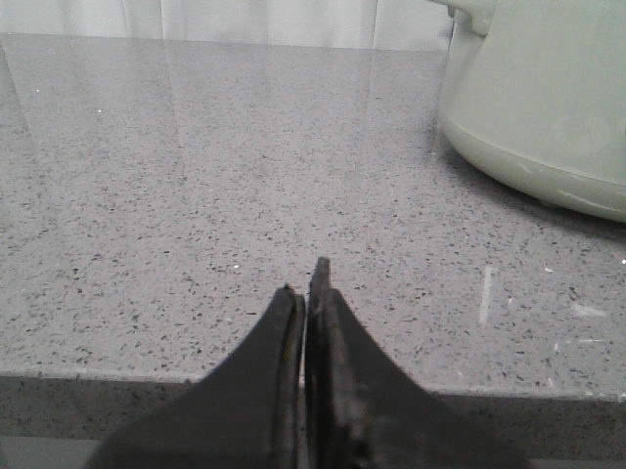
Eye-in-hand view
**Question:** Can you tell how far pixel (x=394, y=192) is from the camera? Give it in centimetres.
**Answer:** Somewhere near 32 cm.

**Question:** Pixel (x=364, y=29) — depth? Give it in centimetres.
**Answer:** Maybe 72 cm.

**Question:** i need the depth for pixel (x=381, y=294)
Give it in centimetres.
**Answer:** Approximately 23 cm.

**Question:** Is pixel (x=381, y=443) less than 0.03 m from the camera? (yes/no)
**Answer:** No

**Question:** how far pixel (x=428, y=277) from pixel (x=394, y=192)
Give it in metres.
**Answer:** I get 0.09 m.

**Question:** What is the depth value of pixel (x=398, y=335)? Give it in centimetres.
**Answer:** Approximately 20 cm.

